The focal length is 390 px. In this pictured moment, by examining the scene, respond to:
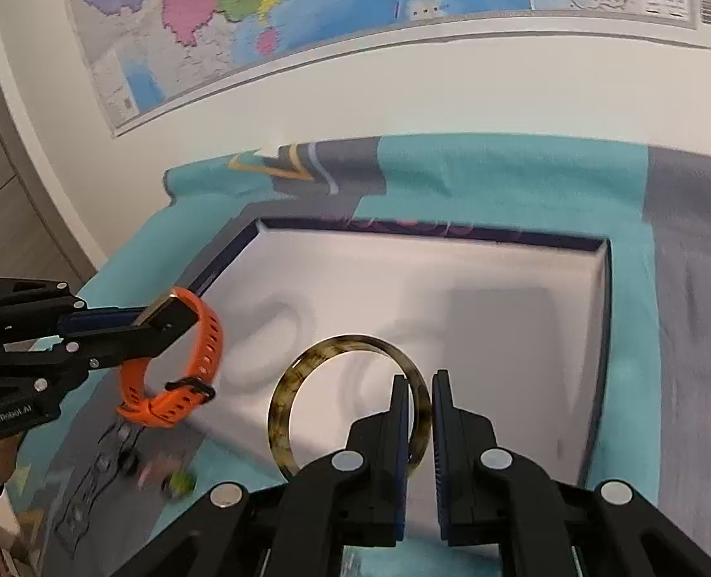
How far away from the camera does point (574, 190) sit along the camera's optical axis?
285 millimetres

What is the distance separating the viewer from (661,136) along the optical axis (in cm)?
22.7

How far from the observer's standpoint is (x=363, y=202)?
36.8 cm

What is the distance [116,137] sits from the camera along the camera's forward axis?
2.164 feet

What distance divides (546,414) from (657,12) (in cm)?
29.6

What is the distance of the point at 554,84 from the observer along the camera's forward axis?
255mm

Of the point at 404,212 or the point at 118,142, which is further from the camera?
the point at 118,142

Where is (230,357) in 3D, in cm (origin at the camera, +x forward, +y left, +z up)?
(27.1, 9.2, -5.0)

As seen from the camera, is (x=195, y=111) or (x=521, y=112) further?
(x=195, y=111)

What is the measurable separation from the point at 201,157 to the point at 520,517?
2.048 ft

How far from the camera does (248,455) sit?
0.208 meters

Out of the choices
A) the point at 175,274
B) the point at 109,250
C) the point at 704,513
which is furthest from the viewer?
the point at 109,250

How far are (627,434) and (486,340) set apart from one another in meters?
0.097

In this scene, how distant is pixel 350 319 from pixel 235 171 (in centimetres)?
34.3

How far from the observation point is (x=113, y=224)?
995mm

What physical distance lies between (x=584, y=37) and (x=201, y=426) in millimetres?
397

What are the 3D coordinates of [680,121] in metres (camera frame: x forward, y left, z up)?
(0.208, -0.255, 0.139)

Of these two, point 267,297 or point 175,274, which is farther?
point 175,274

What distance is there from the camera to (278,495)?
76 mm

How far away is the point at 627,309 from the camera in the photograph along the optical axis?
0.623 feet

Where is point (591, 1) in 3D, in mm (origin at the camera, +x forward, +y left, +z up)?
(191, -165, 220)

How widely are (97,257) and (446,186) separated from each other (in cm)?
143.0

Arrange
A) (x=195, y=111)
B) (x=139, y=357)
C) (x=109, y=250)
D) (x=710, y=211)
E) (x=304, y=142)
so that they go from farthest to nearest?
(x=109, y=250)
(x=195, y=111)
(x=304, y=142)
(x=710, y=211)
(x=139, y=357)
